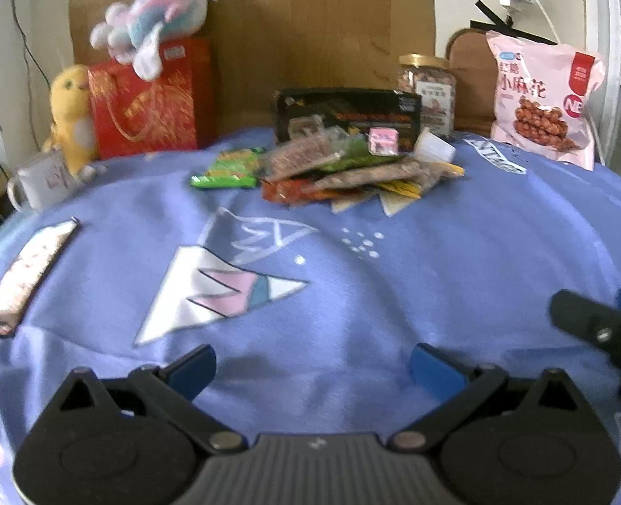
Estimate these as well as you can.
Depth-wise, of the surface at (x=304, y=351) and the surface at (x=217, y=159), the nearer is the surface at (x=304, y=351).
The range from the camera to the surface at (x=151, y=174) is 37.0 cm.
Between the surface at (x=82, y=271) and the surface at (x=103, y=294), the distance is 4.9 cm.
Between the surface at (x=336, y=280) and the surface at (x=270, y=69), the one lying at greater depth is the surface at (x=270, y=69).
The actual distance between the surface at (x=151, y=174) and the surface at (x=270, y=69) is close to 30.1 cm.
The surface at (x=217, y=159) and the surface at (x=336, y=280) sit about 23.0 cm from each other.
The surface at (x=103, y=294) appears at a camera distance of 18.8 cm.
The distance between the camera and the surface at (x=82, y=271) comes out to 21.0 cm.
